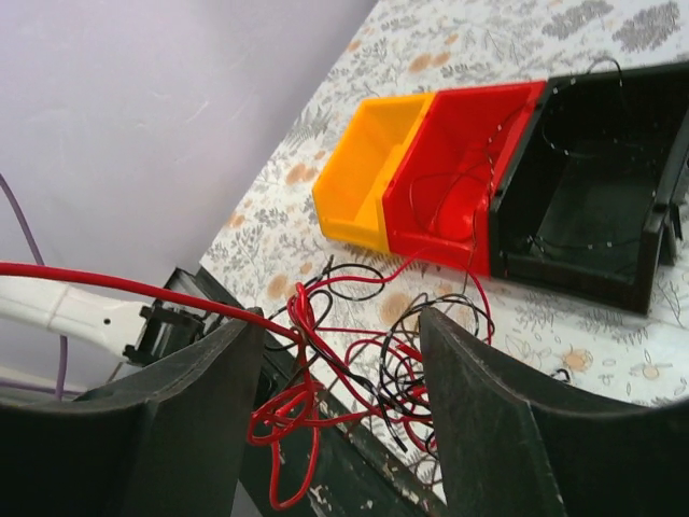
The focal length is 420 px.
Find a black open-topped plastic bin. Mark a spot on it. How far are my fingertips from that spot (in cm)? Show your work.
Where the fingertips would meet: pixel (341, 317), depth: about 14.9 cm
Black open-topped plastic bin: pixel (585, 214), depth: about 37.0 cm
Forward = object depth - fingertip depth = 37.0 - 14.9 = 22.1 cm
Right of the fingertips: about 21.3 cm
Down from the fingertips: about -6.2 cm
Straight-line distance = sqrt(forward^2 + right^2 + down^2) = sqrt(22.1^2 + 21.3^2 + (-6.2)^2) = 31.3 cm
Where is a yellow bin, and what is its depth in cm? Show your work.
Location: (350, 187)
Opposite edges: (344, 241), (386, 98)
Apparent span = sqrt((386 - 344)^2 + (241 - 98)^2) = 149 px
True span: about 18.3 cm
Distance = focal length * true span / apparent span = 420 * 18.3 / 149 = 51.6 cm
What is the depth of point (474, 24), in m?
0.611
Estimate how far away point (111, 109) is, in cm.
68.2
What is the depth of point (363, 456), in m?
0.406
